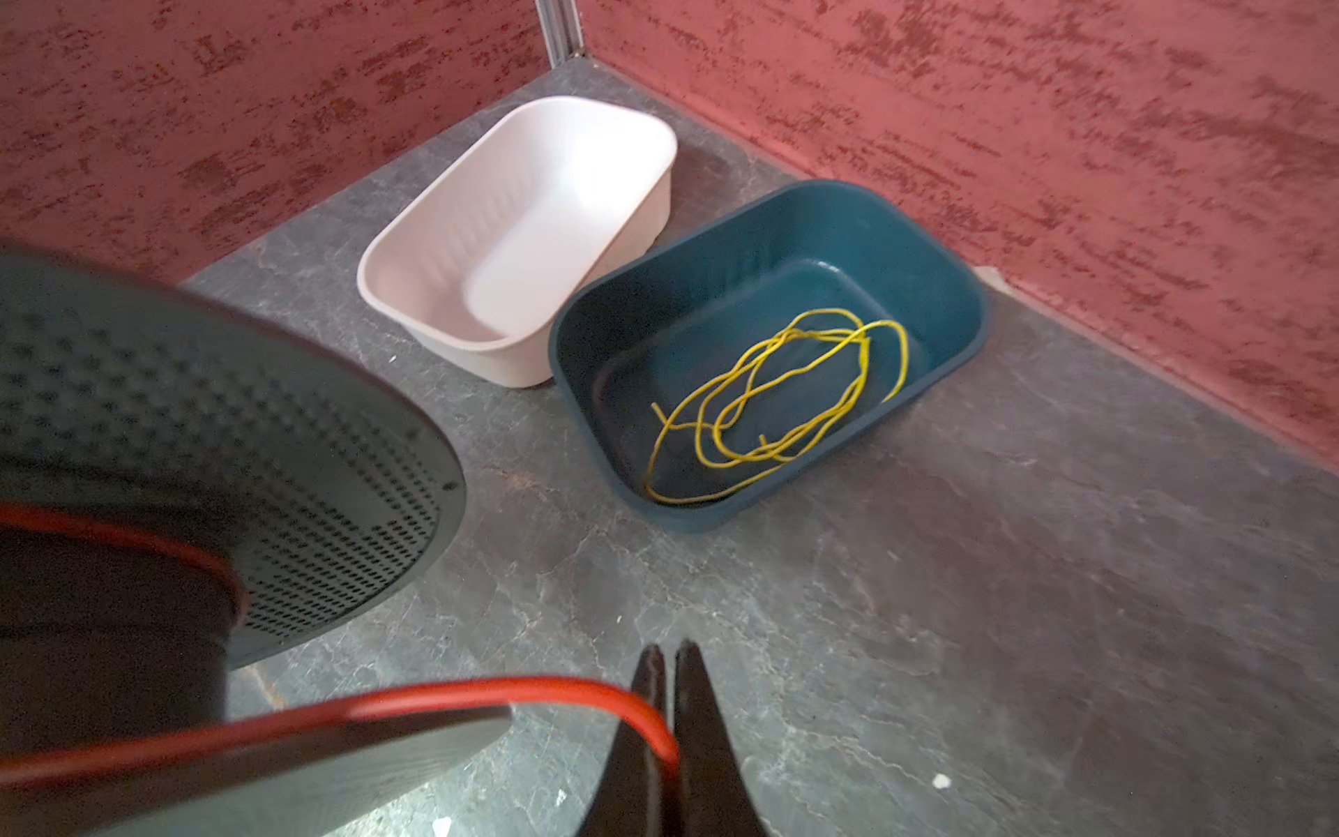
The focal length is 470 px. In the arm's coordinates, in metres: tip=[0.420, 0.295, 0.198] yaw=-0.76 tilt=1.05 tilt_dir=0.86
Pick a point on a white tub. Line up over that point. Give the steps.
White tub: at (546, 207)
Spot straight below the gripper: (686, 712)
Offset right in the picture: about -0.118 m
Offset up in the picture: about 0.381 m
Picture right, in the arm's axes = (cos(yaw), sin(yaw)) = (cos(-0.76), sin(-0.76)) = (0.725, -0.689)
Picture up, in the arm's axes = (-sin(yaw), cos(yaw)) = (0.689, 0.725)
Move = offset right * picture right + offset up * picture up = -0.118 * (0.725, -0.689) + 0.381 * (0.689, 0.725) = (0.177, 0.358) m
Target = tip + move = (0.420, 0.295) + (0.177, 0.358) = (0.597, 0.653) m
Distance to move = sqrt(0.177^2 + 0.358^2) = 0.399 m
Lined up to begin with (within 0.02 m)? 0.399 >= 0.02, so no
